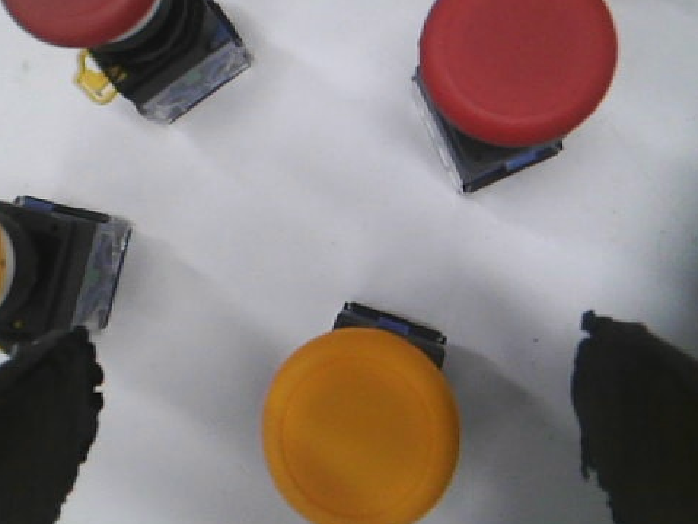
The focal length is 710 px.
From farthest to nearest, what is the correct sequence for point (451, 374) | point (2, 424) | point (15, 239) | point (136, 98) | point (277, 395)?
point (451, 374) > point (136, 98) > point (15, 239) > point (277, 395) > point (2, 424)

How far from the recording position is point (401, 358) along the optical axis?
0.454ft

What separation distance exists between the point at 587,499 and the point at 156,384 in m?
0.128

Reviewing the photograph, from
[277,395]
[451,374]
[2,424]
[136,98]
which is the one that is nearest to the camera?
[2,424]

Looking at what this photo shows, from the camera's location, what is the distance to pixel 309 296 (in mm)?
215

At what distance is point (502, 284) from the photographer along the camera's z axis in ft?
0.690

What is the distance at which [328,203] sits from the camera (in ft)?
0.707

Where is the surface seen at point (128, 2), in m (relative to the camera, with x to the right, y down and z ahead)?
(-0.046, -0.054, 0.145)

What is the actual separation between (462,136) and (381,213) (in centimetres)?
5.0

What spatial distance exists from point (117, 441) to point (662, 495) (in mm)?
171

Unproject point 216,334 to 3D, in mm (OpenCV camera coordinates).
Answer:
(-40, 22, 217)

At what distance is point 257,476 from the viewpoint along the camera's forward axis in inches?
8.47

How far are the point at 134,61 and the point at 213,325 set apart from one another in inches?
3.19

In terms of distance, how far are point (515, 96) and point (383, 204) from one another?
81 mm

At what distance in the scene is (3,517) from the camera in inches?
3.13

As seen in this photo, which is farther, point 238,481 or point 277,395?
point 238,481

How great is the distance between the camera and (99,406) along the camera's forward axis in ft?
0.352

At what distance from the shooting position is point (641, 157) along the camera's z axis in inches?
8.18

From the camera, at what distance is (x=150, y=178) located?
22.0cm

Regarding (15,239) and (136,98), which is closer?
(15,239)

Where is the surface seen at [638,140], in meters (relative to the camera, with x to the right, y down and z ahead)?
(0.084, -0.035, 0.208)

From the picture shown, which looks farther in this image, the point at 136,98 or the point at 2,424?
the point at 136,98

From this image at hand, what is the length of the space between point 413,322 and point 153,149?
96 mm
